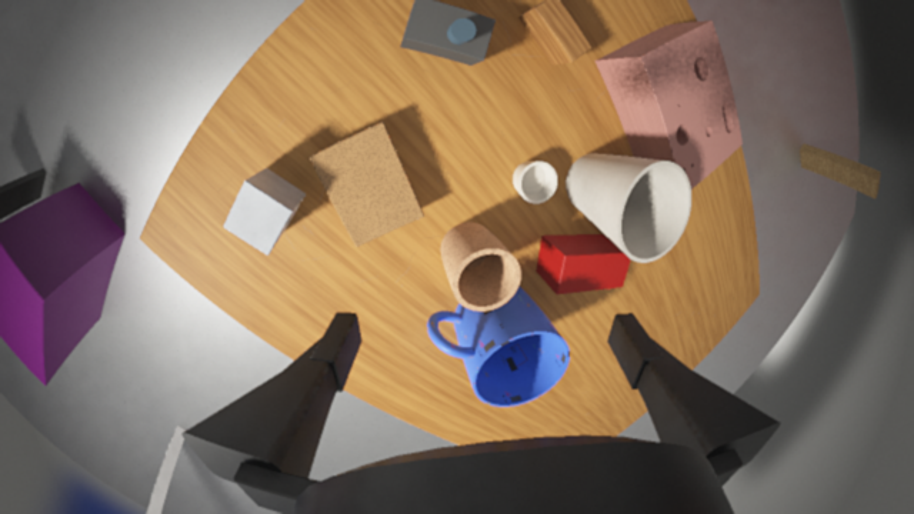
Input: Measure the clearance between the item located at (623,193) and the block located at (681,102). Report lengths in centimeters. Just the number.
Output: 2.4
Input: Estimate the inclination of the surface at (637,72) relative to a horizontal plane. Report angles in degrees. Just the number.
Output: 89
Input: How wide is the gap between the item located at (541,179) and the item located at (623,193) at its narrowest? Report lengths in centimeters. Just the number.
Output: 1.9
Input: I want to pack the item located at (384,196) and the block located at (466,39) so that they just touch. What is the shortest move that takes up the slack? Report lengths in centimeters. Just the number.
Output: 6.3
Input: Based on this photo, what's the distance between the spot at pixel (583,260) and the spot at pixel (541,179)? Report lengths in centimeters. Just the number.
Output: 8.5
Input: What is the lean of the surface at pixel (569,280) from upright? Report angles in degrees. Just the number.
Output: 89
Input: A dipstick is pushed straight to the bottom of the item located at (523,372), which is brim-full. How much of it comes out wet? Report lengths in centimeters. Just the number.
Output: 8.6
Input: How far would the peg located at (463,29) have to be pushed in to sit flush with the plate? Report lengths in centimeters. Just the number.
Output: 1.4
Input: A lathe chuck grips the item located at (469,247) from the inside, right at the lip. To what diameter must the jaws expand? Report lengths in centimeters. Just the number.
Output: 4.8
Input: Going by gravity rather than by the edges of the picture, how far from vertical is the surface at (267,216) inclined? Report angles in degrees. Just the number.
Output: 90
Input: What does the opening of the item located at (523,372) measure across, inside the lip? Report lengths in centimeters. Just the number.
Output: 8.9
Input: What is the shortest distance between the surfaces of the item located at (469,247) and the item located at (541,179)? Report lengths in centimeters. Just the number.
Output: 4.2
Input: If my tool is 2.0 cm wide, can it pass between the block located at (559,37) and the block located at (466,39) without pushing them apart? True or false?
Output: True.
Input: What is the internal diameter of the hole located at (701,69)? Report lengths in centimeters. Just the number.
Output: 2.4
